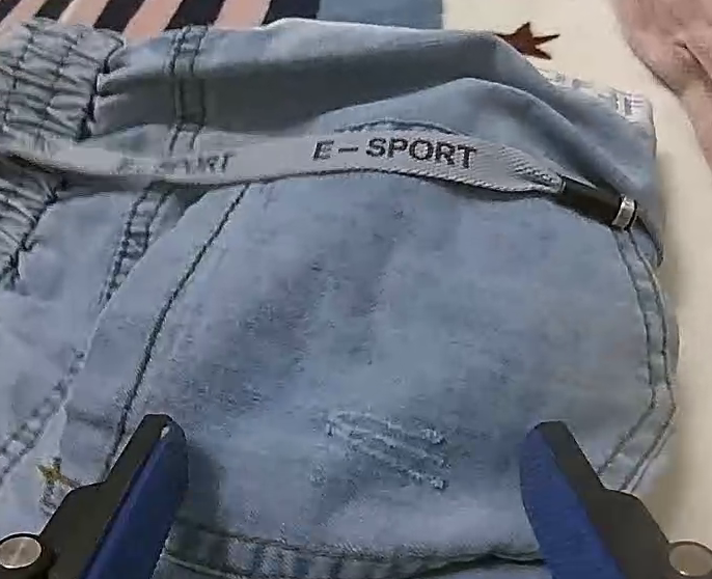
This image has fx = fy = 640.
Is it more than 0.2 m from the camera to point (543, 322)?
No
